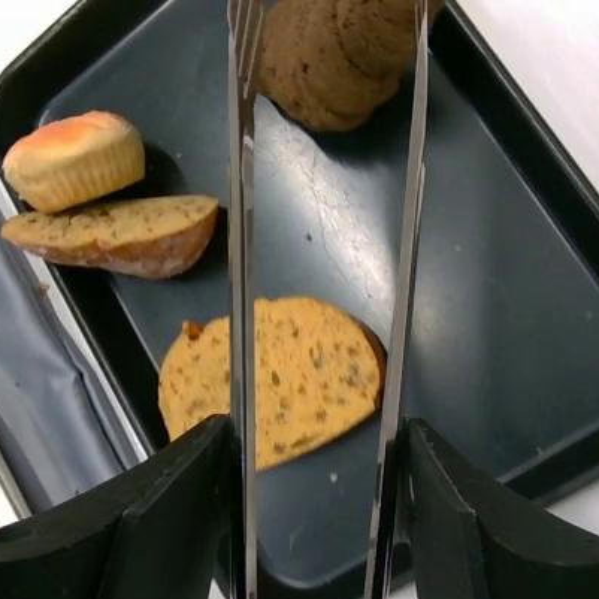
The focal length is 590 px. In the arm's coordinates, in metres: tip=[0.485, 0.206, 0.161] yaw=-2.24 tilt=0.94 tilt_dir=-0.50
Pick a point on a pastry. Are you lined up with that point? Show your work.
Pastry: pixel (326, 61)
Where the gripper would land if lowered straight down: (395, 406)
Error right in the image: about -0.019 m
Error up in the image: about 0.145 m
Image right, in the arm's axes = (cos(yaw), sin(yaw)) = (cos(-2.24), sin(-2.24)) = (-0.620, -0.784)
Image up, in the arm's axes = (-sin(yaw), cos(yaw)) = (0.784, -0.620)
Move = error right * image right + error up * image up = -0.019 * (-0.620, -0.784) + 0.145 * (0.784, -0.620) = (0.125, -0.075) m
New position = tip + move = (0.485, 0.206) + (0.125, -0.075) = (0.610, 0.131) m
Length of the move = sqrt(0.125^2 + (-0.075)^2) = 0.146 m
Lined up (within 0.02 m)? 0.146 >= 0.02, so no
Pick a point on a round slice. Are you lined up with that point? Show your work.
Round slice: pixel (295, 374)
Where the gripper would land if lowered straight down: (395, 406)
Error right in the image: about -0.043 m
Error up in the image: about 0.016 m
Image right, in the arm's axes = (cos(yaw), sin(yaw)) = (cos(-2.24), sin(-2.24)) = (-0.620, -0.784)
Image up, in the arm's axes = (-sin(yaw), cos(yaw)) = (0.784, -0.620)
Move = error right * image right + error up * image up = -0.043 * (-0.620, -0.784) + 0.016 * (0.784, -0.620) = (0.039, 0.024) m
New position = tip + move = (0.485, 0.206) + (0.039, 0.024) = (0.524, 0.230) m
Length of the move = sqrt(0.039^2 + 0.024^2) = 0.046 m
Lined up (within 0.02 m)? 0.046 >= 0.02, so no
